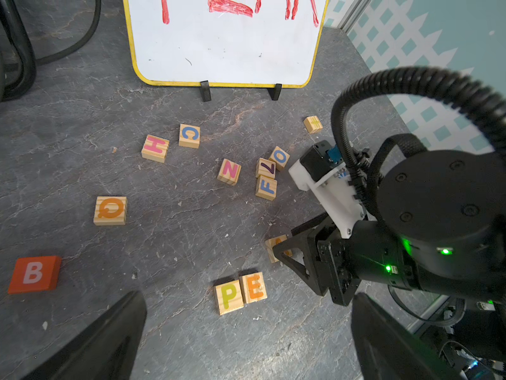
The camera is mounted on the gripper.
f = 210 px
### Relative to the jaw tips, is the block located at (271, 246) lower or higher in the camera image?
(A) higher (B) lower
A

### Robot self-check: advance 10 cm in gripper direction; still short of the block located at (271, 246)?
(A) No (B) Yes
B

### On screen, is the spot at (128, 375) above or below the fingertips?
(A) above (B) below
B

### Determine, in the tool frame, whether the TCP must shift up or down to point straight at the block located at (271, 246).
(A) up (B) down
B

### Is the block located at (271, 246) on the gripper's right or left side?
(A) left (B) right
B

